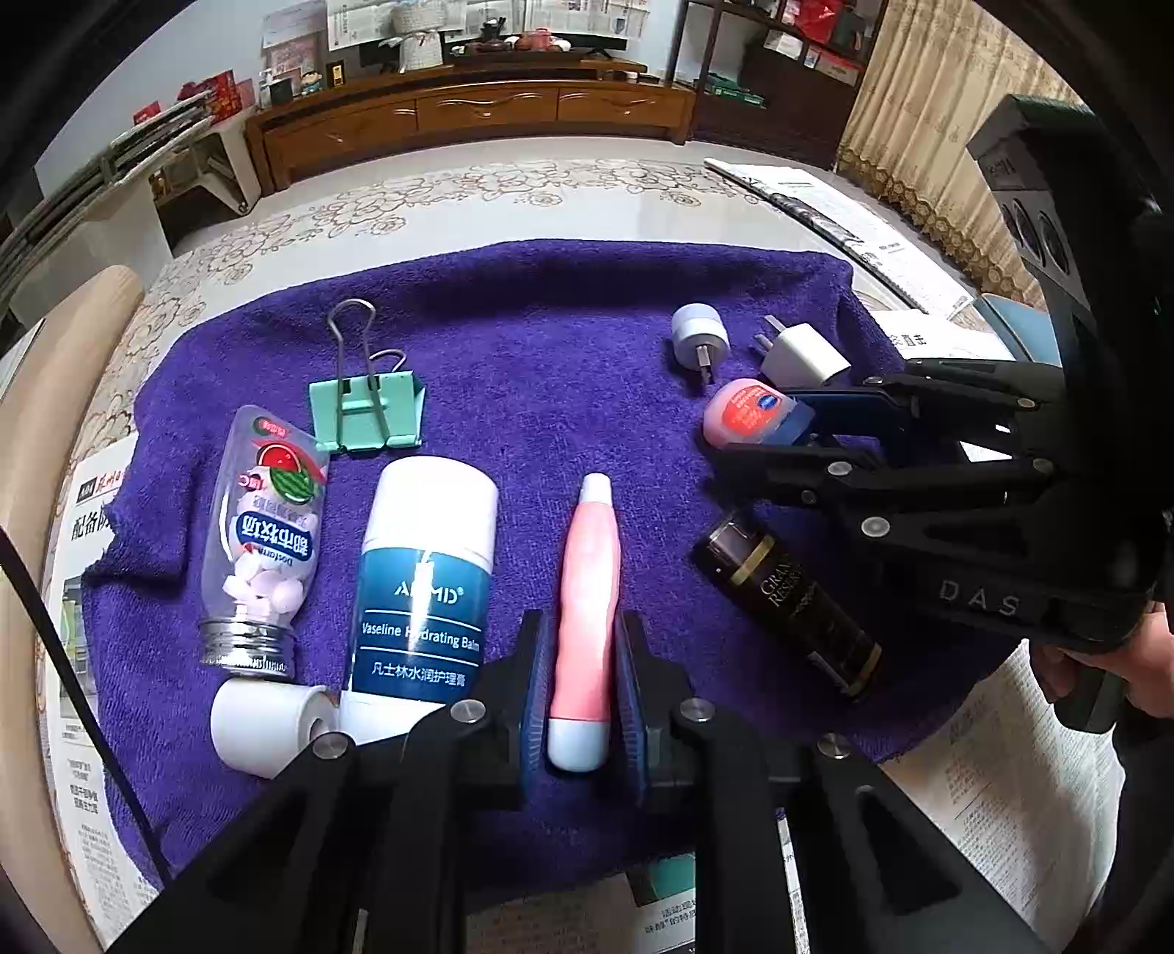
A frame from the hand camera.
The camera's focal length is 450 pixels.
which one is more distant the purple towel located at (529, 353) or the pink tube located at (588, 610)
the purple towel
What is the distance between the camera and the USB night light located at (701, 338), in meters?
0.162 m
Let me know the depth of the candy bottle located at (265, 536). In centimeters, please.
10.2 cm
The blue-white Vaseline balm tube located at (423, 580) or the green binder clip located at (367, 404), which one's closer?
the blue-white Vaseline balm tube
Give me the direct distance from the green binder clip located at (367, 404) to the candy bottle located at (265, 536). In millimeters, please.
59 mm
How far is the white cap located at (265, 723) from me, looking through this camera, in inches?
3.2 in
